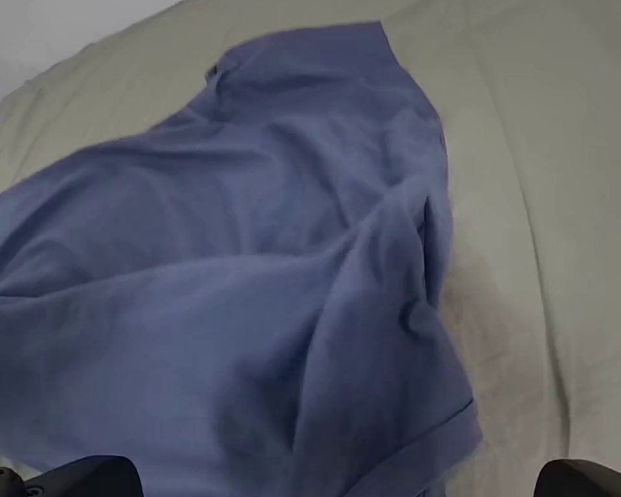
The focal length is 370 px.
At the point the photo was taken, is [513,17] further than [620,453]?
Yes

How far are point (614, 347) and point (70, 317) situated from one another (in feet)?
1.179

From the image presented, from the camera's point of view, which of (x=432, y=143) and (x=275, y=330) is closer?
(x=275, y=330)

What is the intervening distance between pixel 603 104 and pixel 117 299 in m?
0.416

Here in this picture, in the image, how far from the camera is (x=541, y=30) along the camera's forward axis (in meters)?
0.310

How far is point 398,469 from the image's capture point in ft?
0.477

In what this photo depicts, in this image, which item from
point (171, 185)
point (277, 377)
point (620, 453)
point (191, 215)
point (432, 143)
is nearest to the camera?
point (620, 453)

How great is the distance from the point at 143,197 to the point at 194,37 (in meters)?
0.383

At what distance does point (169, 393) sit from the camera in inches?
8.04

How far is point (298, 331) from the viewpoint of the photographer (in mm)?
203

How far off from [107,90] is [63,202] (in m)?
0.284

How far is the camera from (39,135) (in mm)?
499

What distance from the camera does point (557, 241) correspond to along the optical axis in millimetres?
178

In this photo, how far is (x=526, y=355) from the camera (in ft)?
0.490

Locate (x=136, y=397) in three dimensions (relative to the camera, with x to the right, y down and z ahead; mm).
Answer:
(-115, 93, 208)

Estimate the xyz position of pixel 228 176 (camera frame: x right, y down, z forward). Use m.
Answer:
(-0.064, -0.057, 0.280)

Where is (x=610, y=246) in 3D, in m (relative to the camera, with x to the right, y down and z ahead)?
(0.174, -0.006, 0.166)

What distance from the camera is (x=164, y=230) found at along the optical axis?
0.882 feet

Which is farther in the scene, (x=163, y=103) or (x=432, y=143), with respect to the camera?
(x=163, y=103)

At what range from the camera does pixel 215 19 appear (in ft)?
1.879

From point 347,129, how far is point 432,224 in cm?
12.7

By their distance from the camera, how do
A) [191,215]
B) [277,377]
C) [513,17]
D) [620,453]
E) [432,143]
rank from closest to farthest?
1. [620,453]
2. [277,377]
3. [432,143]
4. [191,215]
5. [513,17]

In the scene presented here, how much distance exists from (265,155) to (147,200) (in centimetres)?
10.9
